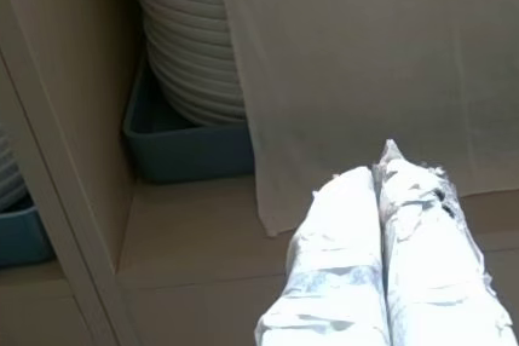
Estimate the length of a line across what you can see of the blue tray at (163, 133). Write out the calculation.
Actual size ≈ 8.5 cm
Edge pixels: (126, 109), (232, 177)
Apparent size = √((232 - 126)² + (177 - 109)²) = 126 px
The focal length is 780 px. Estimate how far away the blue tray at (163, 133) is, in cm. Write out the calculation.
Distance from the camera = focal length × actual size / apparent size = 780 × 8.5 / 126 = 52.6 cm
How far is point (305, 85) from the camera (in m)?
0.485
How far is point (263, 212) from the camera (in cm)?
49.9
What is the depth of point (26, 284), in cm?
47.7
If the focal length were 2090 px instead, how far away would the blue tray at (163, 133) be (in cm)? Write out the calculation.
Distance from the camera = focal length × actual size / apparent size = 2090 × 8.5 / 126 = 141.0 cm
